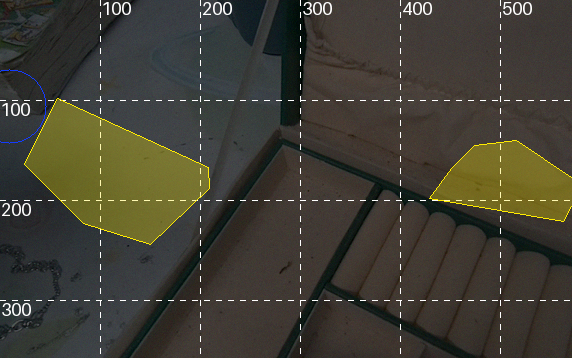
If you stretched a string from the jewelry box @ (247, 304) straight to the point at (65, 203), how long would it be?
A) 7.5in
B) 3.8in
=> A
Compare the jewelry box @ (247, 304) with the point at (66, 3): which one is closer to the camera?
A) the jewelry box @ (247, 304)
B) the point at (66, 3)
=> A
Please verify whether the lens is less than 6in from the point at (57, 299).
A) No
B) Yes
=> A
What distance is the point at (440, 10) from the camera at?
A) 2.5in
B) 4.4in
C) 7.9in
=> C
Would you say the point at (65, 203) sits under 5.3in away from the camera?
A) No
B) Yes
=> A
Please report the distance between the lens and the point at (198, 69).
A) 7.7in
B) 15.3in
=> B
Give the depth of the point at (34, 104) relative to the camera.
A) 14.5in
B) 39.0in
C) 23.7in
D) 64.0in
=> A
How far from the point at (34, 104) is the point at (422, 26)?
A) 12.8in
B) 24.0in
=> A
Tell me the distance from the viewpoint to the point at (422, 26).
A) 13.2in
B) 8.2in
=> B
